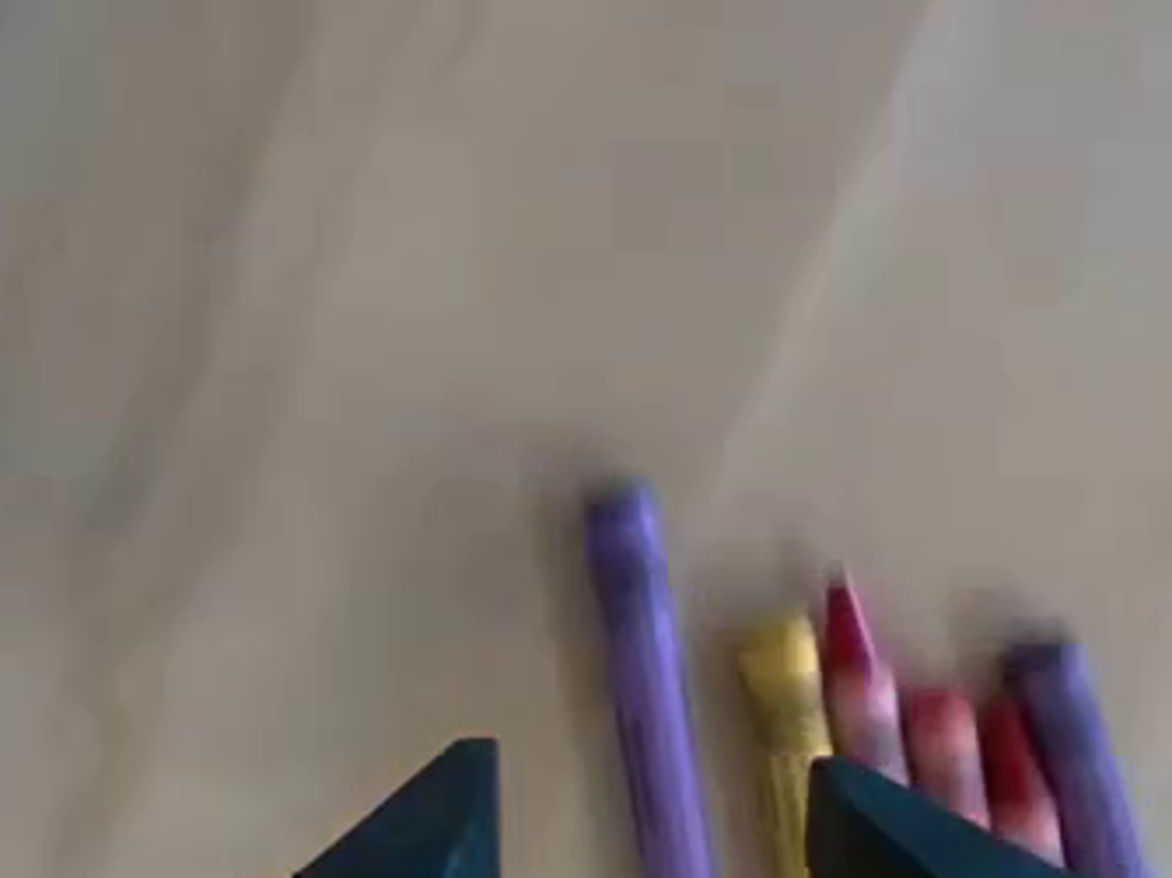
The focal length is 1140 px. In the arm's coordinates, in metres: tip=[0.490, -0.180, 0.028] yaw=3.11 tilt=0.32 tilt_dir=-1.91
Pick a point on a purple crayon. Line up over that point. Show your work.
Purple crayon: pixel (620, 512)
Going straight down, the gripper lands at: (643, 748)
Gap right in the picture ≈ -0.003 m
Gap up in the picture ≈ 0.027 m
Picture right, in the arm's axes = (cos(yaw), sin(yaw)) = (cos(3.11), sin(3.11)) = (-1.000, 0.032)
Picture up, in the arm's axes = (-sin(yaw), cos(yaw)) = (-0.032, -1.000)
Move = gap right · picture right + gap up · picture up = -0.003 · (-1.000, 0.032) + 0.027 · (-0.032, -1.000) = (0.002, -0.027) m
Target = tip + move = (0.490, -0.180) + (0.002, -0.027) = (0.492, -0.207) m
Distance to move = √(0.002² + (-0.027)²) = 0.027 m
Lined up before the move (within 0.02 m)? 0.027 ≥ 0.02, so no
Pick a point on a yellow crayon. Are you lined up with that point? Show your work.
Yellow crayon: pixel (778, 655)
Going straight down, the gripper lands at: (643, 748)
Gap right in the picture ≈ 0.016 m
Gap up in the picture ≈ 0.011 m
Picture right, in the arm's axes = (cos(yaw), sin(yaw)) = (cos(3.11), sin(3.11)) = (-1.000, 0.032)
Picture up, in the arm's axes = (-sin(yaw), cos(yaw)) = (-0.032, -1.000)
Move = gap right · picture right + gap up · picture up = 0.016 · (-1.000, 0.032) + 0.011 · (-0.032, -1.000) = (-0.016, -0.010) m
Target = tip + move = (0.490, -0.180) + (-0.016, -0.010) = (0.474, -0.190) m
Distance to move = √((-0.016)² + (-0.010)²) = 0.019 m
Lined up (within 0.02 m)? 0.019 < 0.02, so yes
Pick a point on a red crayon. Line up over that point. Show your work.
Red crayon: pixel (1002, 736)
Going straight down, the gripper lands at: (643, 748)
Gap right in the picture ≈ 0.044 m
Gap up in the picture ≈ 0.000 m
Picture right, in the arm's axes = (cos(yaw), sin(yaw)) = (cos(3.11), sin(3.11)) = (-1.000, 0.032)
Picture up, in the arm's axes = (-sin(yaw), cos(yaw)) = (-0.032, -1.000)
Move = gap right · picture right + gap up · picture up = 0.044 · (-1.000, 0.032) + 0.000 · (-0.032, -1.000) = (-0.044, 0.001) m
Target = tip + move = (0.490, -0.180) + (-0.044, 0.001) = (0.446, -0.179) m
Distance to move = √((-0.044)² + 0.001²) = 0.044 m
Lined up before the move (within 0.02 m)? 0.044 ≥ 0.02, so no
